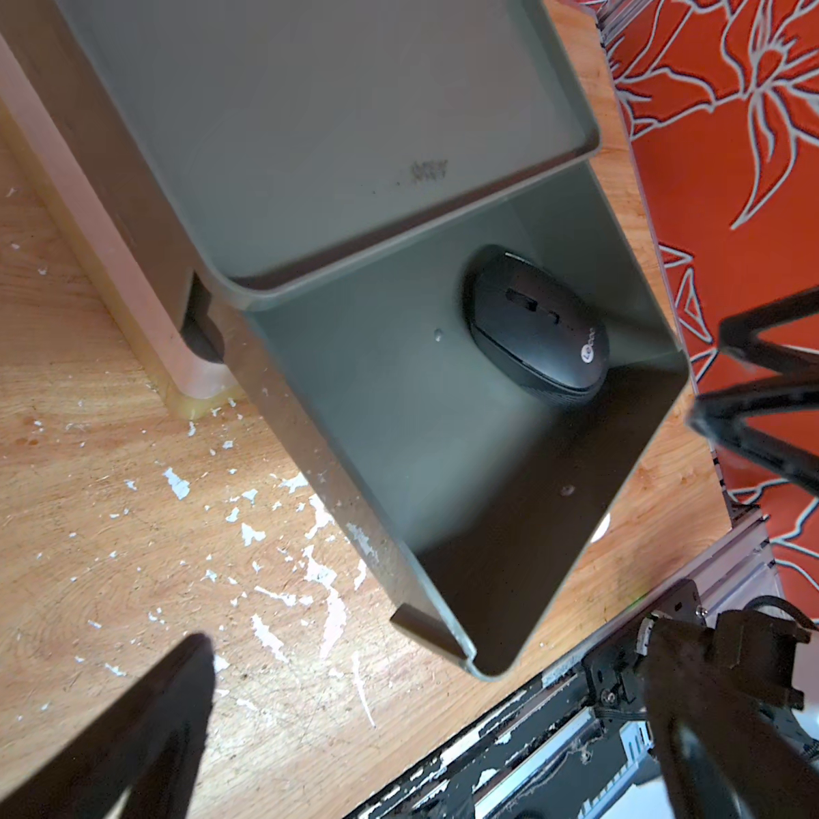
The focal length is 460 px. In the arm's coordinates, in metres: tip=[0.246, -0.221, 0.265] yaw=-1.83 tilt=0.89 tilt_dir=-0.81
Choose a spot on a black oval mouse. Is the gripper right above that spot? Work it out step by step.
Black oval mouse: pixel (537, 331)
Spot straight below the gripper: (219, 568)
Gap right in the picture ≈ 0.114 m
Gap up in the picture ≈ 0.117 m
Picture right, in the arm's axes = (cos(yaw), sin(yaw)) = (cos(-1.83), sin(-1.83)) = (-0.256, -0.967)
Picture up, in the arm's axes = (-sin(yaw), cos(yaw)) = (0.967, -0.256)
Move = gap right · picture right + gap up · picture up = 0.114 · (-0.256, -0.967) + 0.117 · (0.967, -0.256) = (0.084, -0.140) m
Goal = tip + move = (0.246, -0.221) + (0.084, -0.140) = (0.330, -0.361) m
Distance to move = √(0.084² + (-0.140)²) = 0.163 m
Lined up (within 0.02 m)? 0.163 ≥ 0.02, so no
